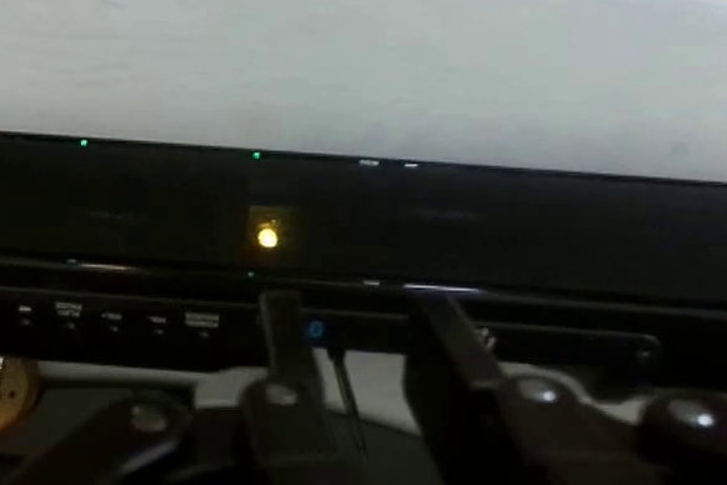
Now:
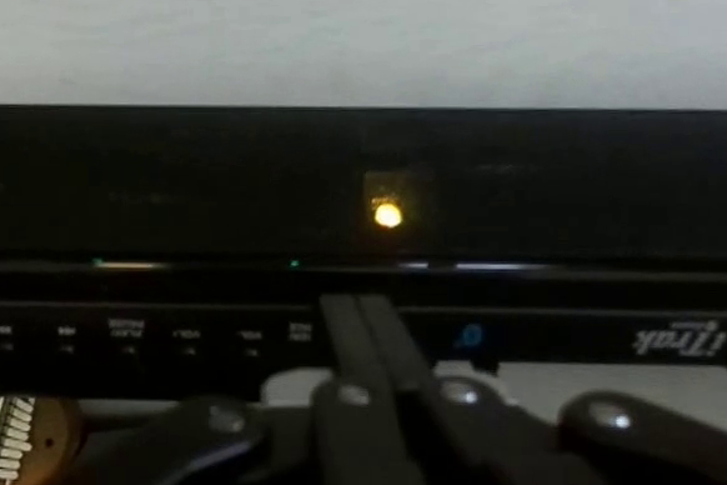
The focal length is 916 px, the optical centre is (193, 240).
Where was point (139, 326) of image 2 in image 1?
[77, 309]
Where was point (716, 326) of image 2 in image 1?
[488, 333]
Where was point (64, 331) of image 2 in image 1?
[23, 309]
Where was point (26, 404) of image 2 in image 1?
out of view
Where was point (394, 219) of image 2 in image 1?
[271, 241]
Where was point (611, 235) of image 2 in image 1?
[423, 262]
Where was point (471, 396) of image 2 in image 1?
on the gripper
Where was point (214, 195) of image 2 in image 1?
[140, 215]
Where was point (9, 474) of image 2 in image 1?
out of view
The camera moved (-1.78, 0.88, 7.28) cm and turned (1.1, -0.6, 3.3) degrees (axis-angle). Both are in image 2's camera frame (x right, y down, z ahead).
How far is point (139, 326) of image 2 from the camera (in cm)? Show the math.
In image 1: (77, 309)
Lens distortion: small
With the camera's turn undone = (77, 309) rotated by (-1.1, 0.6, -3.3) degrees = (91, 333)
Disparity in x = 91 - 139 = -48 px
Pixels from centre = 91 - 193 = -102 px
Depth = (focal length * move right - pixels from centre * move ahead) / disparity = (916 * (-1.78) - (-102) * 7.28) / (-48) = (-1630.48 - (-742.56)) / (-48) = -887.92 / (-48) = 18.5 cm
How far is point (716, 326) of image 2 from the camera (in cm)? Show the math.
In image 1: (488, 333)
Lens distortion: small
With the camera's turn undone = (488, 333) rotated by (-1.1, 0.6, -3.3) degrees = (505, 334)
Disparity in x = 505 - 716 = -211 px
Pixels from centre = 505 - 193 = 312 px
Depth = (focal length * move right - pixels from centre * move ahead) / disparity = (916 * (-1.78) - 312 * 7.28) / (-211) = (-1630.48 - 2271.36) / (-211) = -3901.84 / (-211) = 18.5 cm
